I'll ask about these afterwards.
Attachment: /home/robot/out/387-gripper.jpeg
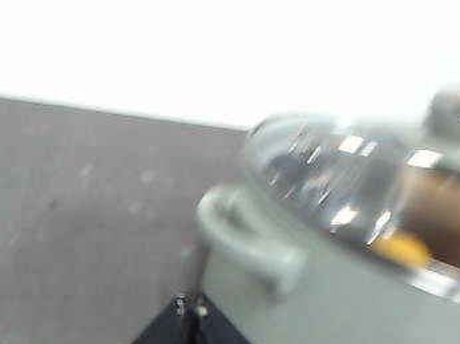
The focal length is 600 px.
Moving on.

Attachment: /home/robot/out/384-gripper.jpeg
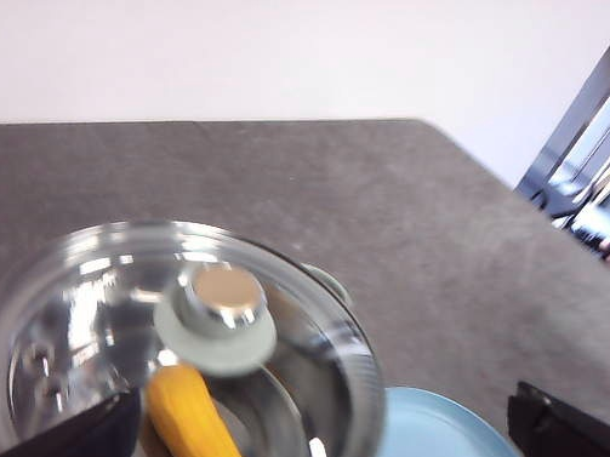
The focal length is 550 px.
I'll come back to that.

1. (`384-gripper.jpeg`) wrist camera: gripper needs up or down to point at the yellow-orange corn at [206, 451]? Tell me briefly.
Shift down, then it points at the yellow-orange corn at [206, 451].
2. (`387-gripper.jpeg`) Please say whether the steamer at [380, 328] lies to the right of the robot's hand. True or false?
true
